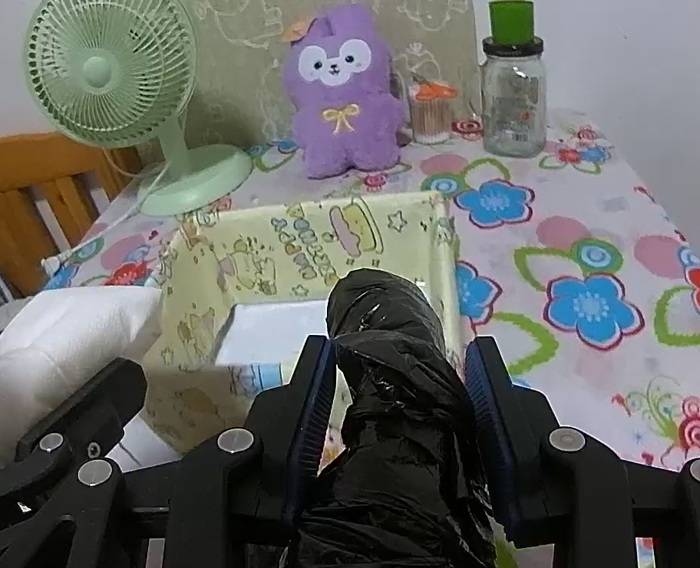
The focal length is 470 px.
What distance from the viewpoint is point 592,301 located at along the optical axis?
13.41 inches

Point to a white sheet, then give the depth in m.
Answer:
(268, 330), 0.374 m

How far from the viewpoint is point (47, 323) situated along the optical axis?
0.133 meters

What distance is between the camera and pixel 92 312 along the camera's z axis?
5.47 inches

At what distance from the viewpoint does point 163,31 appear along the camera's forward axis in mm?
414

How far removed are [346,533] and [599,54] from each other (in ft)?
2.306

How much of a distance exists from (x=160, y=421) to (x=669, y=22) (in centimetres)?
78.0

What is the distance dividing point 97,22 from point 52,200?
0.504 metres

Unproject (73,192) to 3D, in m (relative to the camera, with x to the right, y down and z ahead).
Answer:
(-0.513, -0.152, 0.751)

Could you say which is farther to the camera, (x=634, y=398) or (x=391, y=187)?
(x=391, y=187)

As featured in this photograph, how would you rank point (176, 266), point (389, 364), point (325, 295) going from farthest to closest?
point (325, 295)
point (176, 266)
point (389, 364)

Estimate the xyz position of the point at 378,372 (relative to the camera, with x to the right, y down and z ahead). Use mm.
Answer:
(6, 21, 109)

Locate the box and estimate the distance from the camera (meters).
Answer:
(318, 249), 0.352 meters

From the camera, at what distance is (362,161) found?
0.556 m

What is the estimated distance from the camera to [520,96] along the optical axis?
19.01 inches

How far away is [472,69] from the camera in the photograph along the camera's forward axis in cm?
59.7

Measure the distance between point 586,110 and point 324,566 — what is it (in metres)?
0.719

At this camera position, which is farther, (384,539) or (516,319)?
(516,319)

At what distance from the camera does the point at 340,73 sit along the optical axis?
0.526 m
